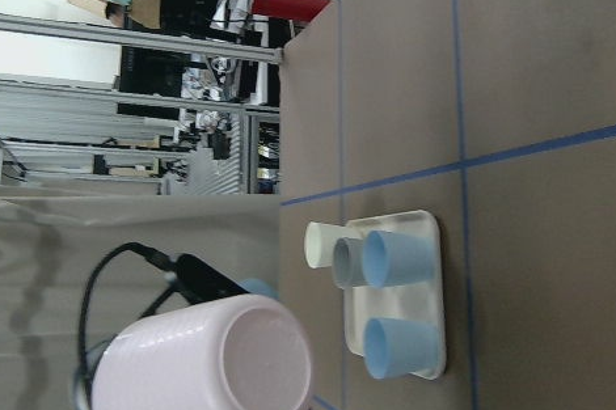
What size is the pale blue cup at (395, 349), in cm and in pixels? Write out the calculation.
True size ≈ 9.6 cm
Endpoints: (365, 349), (438, 349)
Size in the image = 438 - 365 = 73 px
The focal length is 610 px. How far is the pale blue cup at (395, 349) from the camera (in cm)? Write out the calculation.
Depth = focal length · true size / size in the image = 610 · 9.6 / 73 = 80.2 cm
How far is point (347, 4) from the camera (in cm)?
117.8
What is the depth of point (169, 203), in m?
1.965
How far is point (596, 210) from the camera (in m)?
0.560
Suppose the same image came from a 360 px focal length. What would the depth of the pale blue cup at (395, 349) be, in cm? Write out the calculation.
Depth = focal length · true size / size in the image = 360 · 9.6 / 73 = 47.3 cm
